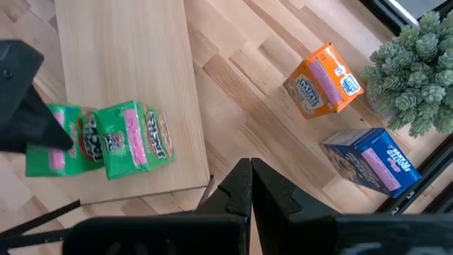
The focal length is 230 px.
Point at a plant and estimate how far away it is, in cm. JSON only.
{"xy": [409, 76], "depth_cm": 28.3}
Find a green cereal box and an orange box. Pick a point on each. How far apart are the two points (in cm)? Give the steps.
Green cereal box: pixel (132, 129), depth ~ 22.2 cm
Orange box: pixel (321, 85), depth ~ 27.1 cm
Offset in the image plane ~ 20.9 cm
Depth offset = 27.1 - 22.2 = 4.9 cm
Total distance = sqrt(offset in the image plane**2 + depth offset**2) = sqrt(20.9**2 + 4.9**2) = 21.5 cm
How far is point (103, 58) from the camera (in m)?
0.350
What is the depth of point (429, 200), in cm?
37.7
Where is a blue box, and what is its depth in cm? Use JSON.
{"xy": [369, 159], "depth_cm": 26.3}
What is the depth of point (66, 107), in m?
0.229
